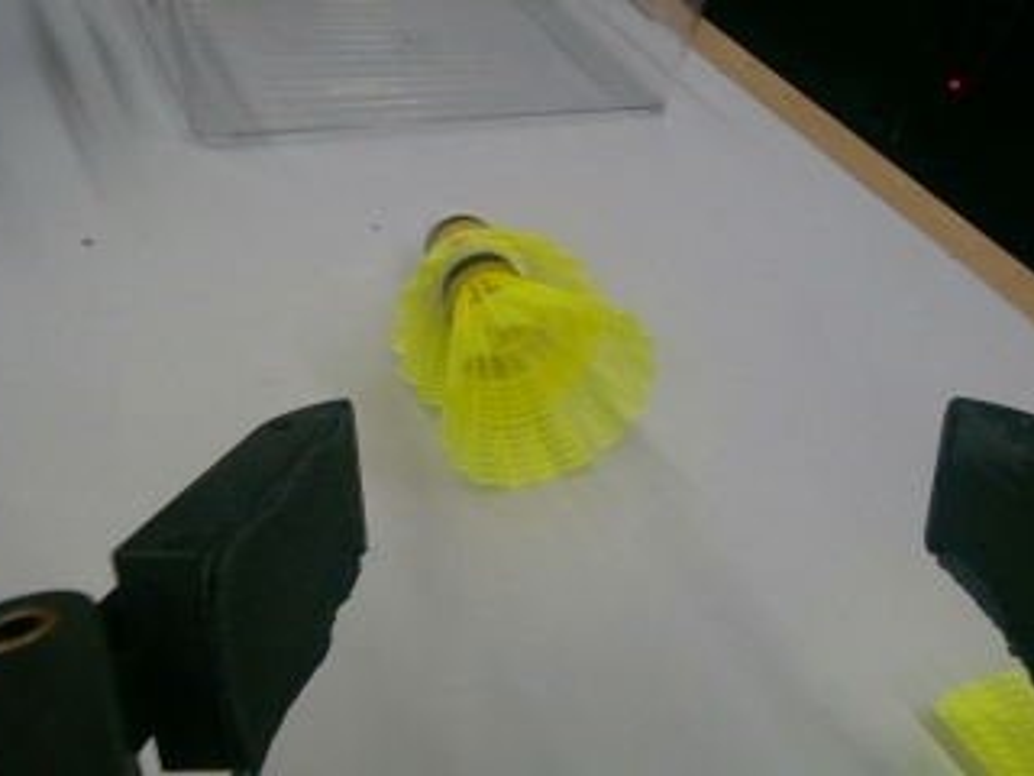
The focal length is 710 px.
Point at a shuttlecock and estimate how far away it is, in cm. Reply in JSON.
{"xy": [525, 354], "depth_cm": 22.8}
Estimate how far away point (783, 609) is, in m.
0.210
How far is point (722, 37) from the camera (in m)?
0.541
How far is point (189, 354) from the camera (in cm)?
21.3
